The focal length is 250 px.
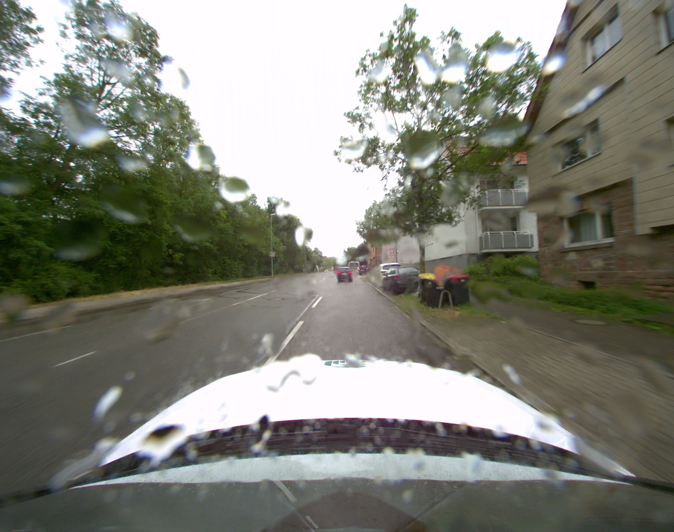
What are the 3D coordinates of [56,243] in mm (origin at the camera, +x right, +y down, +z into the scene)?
(-16441, -1208, 14526)

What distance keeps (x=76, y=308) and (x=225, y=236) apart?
1849 cm

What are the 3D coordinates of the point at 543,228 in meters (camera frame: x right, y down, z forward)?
(8.04, -1.40, 10.04)

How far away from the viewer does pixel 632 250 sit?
701 cm

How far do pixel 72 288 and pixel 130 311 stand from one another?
900 centimetres

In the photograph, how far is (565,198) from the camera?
29.3 ft

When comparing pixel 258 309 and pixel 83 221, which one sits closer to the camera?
pixel 258 309

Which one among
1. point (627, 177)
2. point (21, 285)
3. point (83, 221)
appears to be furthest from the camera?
point (83, 221)

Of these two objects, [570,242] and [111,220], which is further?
[111,220]

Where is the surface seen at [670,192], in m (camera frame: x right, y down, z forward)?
(7.75, -1.68, 5.95)

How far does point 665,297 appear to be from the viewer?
20.6 feet

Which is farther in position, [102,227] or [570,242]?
[102,227]

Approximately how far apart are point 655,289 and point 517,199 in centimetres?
1061

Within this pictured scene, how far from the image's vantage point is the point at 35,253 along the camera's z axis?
39.4 ft

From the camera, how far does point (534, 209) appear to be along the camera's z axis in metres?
10.4

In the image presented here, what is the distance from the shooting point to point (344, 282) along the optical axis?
2283 cm

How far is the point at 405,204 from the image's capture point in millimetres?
9788

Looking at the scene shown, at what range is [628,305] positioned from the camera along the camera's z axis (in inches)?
241

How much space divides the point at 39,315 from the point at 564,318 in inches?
647

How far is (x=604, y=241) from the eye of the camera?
25.2ft

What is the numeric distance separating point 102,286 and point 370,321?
66.9 ft

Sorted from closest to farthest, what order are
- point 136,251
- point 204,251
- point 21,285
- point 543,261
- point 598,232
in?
point 598,232, point 543,261, point 21,285, point 136,251, point 204,251

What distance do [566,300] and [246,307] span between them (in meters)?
10.3
